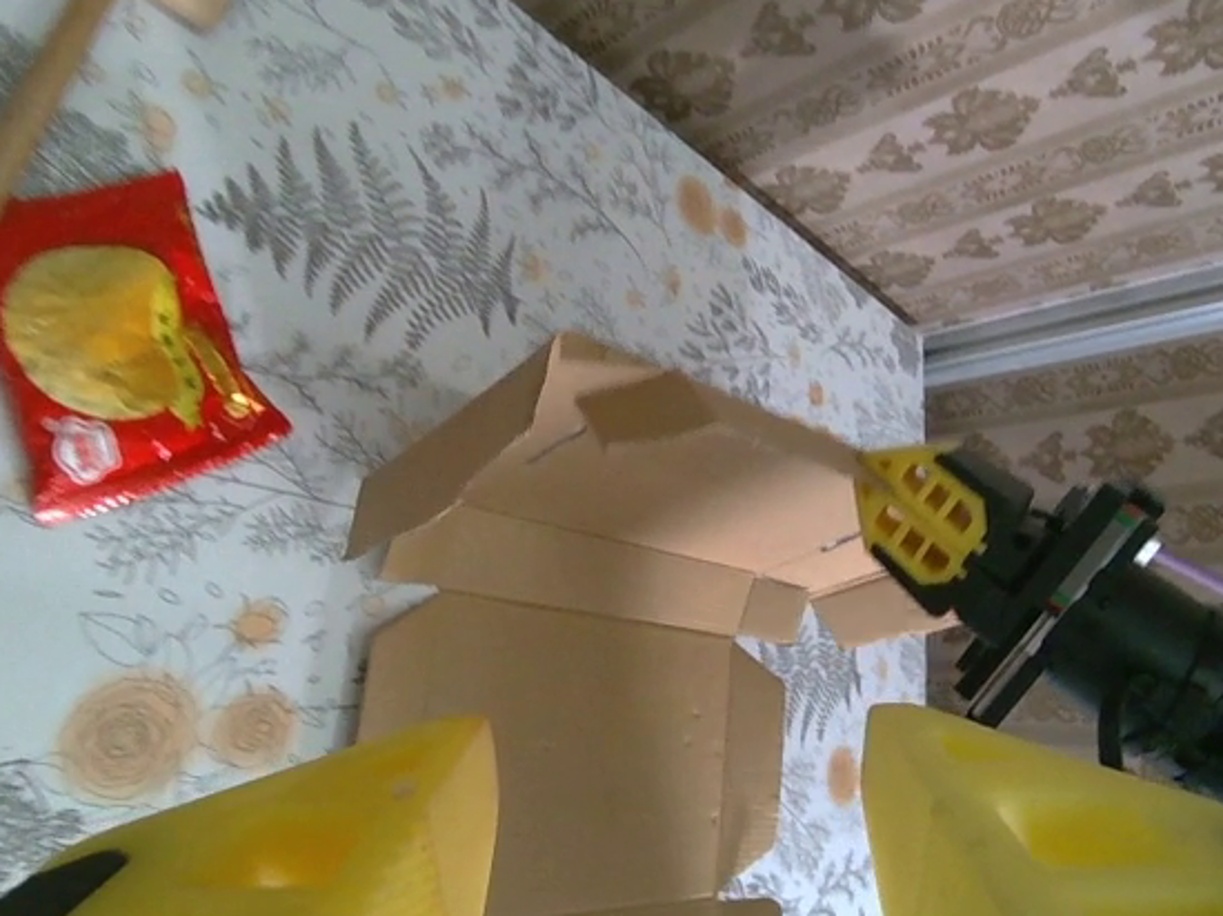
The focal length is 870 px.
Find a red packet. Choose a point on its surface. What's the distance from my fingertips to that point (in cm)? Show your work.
Where the fingertips would meet: pixel (682, 751), depth: about 9.4 cm
Red packet: pixel (87, 294), depth: about 28.2 cm
Ahead = object depth - fingertip depth = 28.2 - 9.4 = 18.8 cm
Right of the fingertips: about -19.2 cm
Down from the fingertips: about -8.0 cm
Straight-line distance = sqrt(ahead^2 + right^2 + down^2) = sqrt(18.8^2 + (-19.2)^2 + (-8.0)^2) = 28.0 cm
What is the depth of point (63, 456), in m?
0.273
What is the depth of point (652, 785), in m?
0.448
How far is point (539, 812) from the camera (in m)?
0.395
